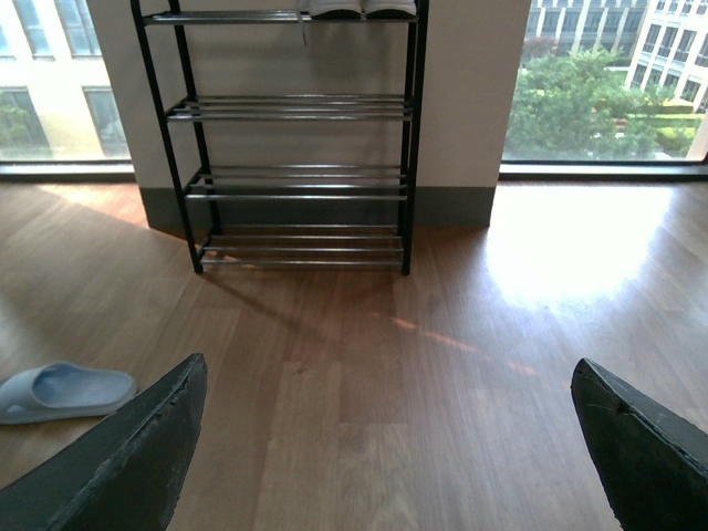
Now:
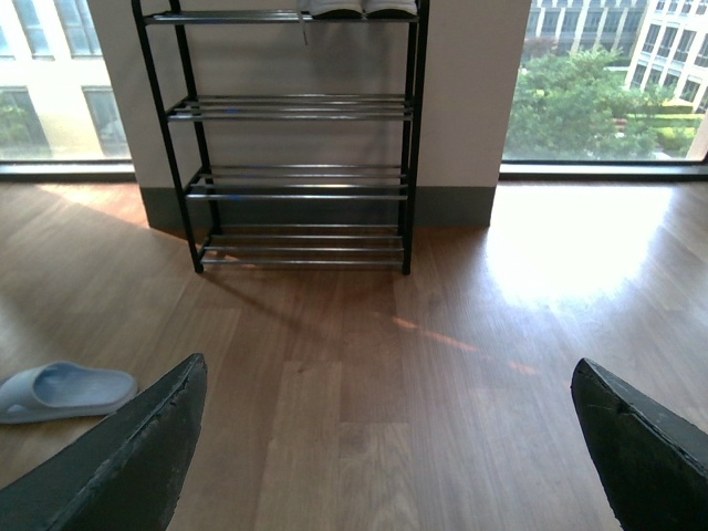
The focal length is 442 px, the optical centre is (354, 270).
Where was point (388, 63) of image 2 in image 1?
[388, 63]
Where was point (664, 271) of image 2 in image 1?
[664, 271]
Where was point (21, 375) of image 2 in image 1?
[20, 376]
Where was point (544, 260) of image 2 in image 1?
[544, 260]
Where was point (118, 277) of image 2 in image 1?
[118, 277]
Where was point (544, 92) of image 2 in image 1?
[544, 92]
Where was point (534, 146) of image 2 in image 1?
[534, 146]
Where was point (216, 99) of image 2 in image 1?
[215, 99]
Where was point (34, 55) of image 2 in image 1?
[35, 56]
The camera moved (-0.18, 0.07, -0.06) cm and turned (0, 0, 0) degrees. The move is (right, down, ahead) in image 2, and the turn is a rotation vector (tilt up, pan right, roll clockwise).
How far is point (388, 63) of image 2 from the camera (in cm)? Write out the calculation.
In image 1: (388, 63)
Lens distortion: small
Corrected for the turn = (388, 63) rotated by (0, 0, 0) degrees = (388, 63)
Parallax in x = 388 − 388 = 0 px, too small to triangulate
Estimated depth ≈ 97.2 cm
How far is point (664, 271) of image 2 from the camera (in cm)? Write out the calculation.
In image 1: (664, 271)
Lens distortion: small
Corrected for the turn = (664, 271) rotated by (0, 0, 0) degrees = (664, 271)
Parallax in x = 664 − 664 = 0 px, too small to triangulate
Estimated depth ≈ 104.0 cm
